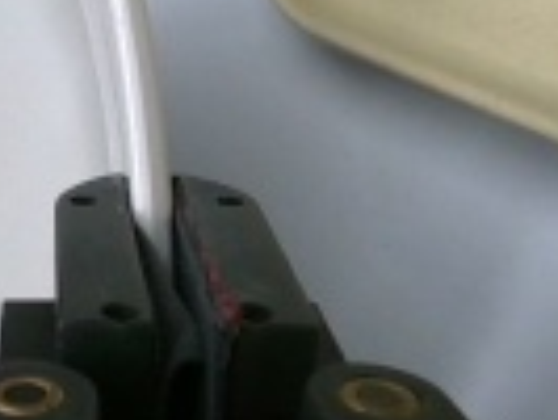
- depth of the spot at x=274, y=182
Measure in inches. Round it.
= 8
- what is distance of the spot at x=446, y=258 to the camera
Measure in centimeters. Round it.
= 18
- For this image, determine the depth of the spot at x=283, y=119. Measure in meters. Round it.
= 0.21
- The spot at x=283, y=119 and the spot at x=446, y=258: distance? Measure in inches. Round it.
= 2
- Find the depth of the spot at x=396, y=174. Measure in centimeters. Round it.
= 19
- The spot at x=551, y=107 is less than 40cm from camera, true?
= Yes
